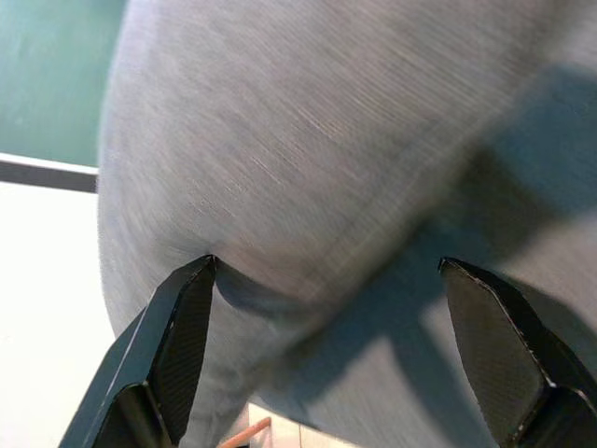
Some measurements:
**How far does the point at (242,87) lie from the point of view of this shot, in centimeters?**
around 8.2 centimeters

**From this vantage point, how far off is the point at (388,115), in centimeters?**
around 7.4 centimeters

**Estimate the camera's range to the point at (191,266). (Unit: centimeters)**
around 9.8 centimeters

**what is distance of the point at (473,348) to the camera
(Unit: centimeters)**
around 9.8 centimeters

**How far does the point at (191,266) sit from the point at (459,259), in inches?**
around 2.9 inches

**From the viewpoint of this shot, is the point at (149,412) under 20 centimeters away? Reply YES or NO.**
YES

